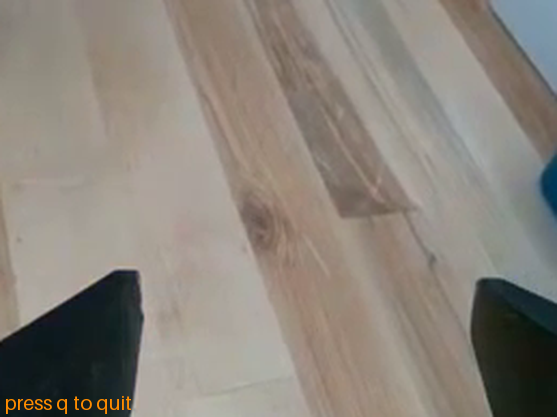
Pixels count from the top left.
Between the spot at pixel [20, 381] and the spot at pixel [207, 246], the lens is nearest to the spot at pixel [20, 381].
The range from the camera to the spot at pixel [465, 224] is thirty-two centimetres.
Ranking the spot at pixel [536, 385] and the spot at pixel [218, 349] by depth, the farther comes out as the spot at pixel [218, 349].
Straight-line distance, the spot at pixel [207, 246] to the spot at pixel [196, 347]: four centimetres.
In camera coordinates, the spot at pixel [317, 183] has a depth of thirty centimetres.
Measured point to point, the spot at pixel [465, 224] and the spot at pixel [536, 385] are twenty-three centimetres apart.
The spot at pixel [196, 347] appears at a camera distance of twenty-four centimetres.
